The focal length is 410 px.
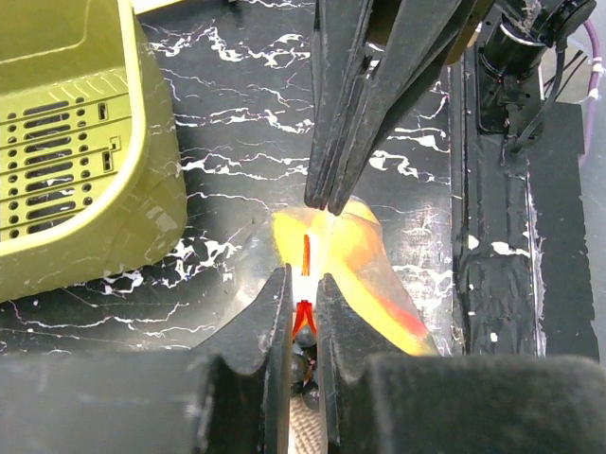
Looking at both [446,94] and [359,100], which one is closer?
[359,100]

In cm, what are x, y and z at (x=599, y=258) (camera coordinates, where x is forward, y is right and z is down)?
(39.9, 29.7, 3.2)

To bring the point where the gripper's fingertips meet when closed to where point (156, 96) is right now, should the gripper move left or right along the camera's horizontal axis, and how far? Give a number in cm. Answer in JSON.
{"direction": "left", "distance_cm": 12.7}

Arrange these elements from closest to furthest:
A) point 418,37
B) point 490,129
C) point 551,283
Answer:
point 418,37, point 551,283, point 490,129

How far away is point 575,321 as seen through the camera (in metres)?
0.380

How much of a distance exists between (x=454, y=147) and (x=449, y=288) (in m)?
0.157

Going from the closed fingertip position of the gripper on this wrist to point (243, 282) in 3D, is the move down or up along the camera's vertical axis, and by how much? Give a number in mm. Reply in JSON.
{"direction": "down", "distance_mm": 35}

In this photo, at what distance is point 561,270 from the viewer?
396mm

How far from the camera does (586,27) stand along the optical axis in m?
0.474

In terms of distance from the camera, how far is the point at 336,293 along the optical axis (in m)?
0.122

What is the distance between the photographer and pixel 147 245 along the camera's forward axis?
360mm

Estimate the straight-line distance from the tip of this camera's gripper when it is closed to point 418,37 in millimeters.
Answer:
87

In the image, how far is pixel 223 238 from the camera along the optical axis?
0.424m

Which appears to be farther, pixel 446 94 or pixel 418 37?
pixel 446 94

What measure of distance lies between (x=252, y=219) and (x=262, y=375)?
14.46 inches

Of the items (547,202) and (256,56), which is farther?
(256,56)

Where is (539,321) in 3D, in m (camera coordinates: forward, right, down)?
(0.382, 0.225, 0.090)

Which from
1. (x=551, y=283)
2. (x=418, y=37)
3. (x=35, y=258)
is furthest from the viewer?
(x=551, y=283)

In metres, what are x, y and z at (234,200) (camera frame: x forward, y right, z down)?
(0.437, -0.072, -0.028)

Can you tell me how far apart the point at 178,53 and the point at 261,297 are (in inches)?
18.45

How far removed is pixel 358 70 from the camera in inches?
4.76

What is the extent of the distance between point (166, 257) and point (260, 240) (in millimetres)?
98

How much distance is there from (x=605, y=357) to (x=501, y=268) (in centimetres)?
12.0

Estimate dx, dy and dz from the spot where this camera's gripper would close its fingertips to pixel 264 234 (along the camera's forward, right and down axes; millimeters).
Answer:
(274, -40, -13)

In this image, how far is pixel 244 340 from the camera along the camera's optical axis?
8.7 centimetres

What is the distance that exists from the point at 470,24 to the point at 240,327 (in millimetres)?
129

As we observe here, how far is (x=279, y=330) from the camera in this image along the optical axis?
9.4 cm
